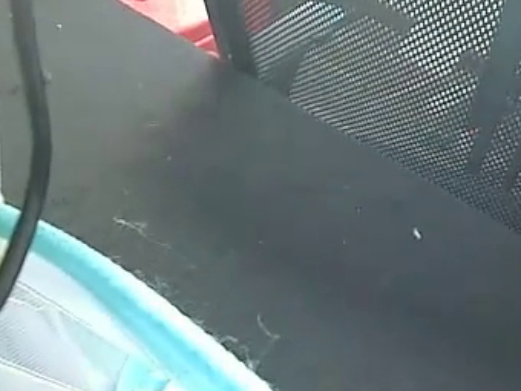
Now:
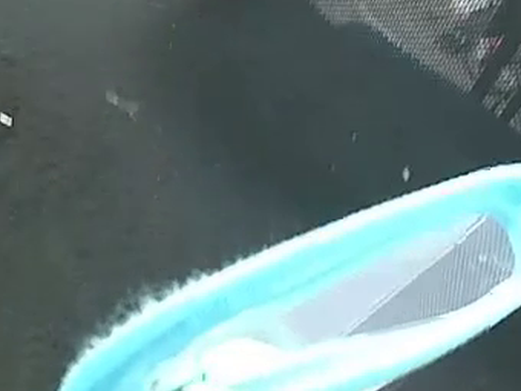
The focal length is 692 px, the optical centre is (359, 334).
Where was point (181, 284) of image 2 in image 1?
hidden
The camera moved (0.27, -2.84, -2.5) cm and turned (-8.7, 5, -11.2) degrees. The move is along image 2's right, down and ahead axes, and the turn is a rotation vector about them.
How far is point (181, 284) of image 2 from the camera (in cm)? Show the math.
In image 1: hidden, so can't triangulate
Estimated depth ≈ 36.6 cm
